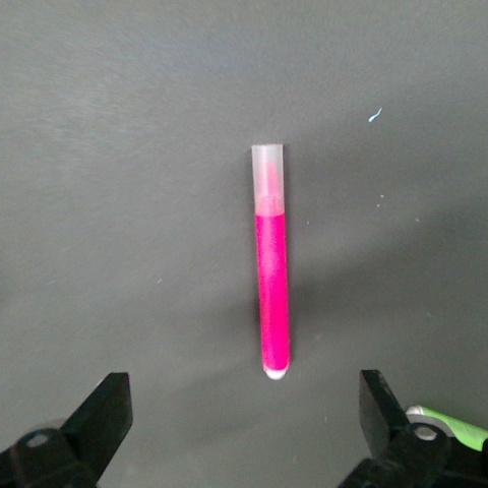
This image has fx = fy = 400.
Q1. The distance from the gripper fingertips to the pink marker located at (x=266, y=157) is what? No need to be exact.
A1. 12 centimeters away.

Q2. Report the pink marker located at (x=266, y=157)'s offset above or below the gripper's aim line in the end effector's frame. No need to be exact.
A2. Shift 11 centimeters up.

